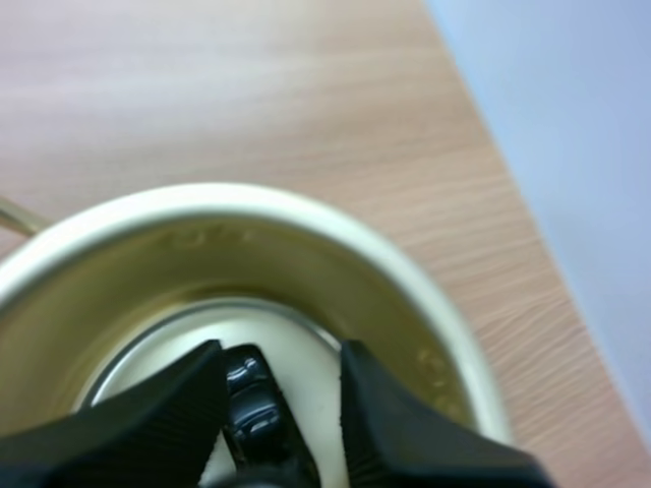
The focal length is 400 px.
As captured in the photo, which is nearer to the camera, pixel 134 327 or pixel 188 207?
pixel 188 207

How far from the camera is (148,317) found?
0.162 meters

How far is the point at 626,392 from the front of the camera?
0.666ft

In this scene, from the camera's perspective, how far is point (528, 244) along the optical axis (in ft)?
0.746

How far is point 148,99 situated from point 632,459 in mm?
312

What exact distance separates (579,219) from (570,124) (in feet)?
0.160

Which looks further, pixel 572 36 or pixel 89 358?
pixel 572 36

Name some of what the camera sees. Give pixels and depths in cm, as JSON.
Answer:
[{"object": "car", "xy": [255, 408], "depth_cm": 13.6}, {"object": "pot", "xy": [306, 218], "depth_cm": 13.0}]

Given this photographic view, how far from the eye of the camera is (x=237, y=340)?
17.5cm

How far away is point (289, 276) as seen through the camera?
159mm

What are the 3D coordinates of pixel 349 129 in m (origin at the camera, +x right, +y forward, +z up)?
(0.013, 0.231, 0.069)

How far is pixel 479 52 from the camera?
0.244 m

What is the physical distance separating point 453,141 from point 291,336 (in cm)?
15.5

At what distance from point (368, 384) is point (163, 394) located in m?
0.042

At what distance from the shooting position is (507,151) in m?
0.242

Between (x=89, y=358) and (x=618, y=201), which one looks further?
(x=618, y=201)

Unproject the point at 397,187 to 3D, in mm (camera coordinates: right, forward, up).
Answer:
(39, 223, 34)

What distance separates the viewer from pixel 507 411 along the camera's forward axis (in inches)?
7.55
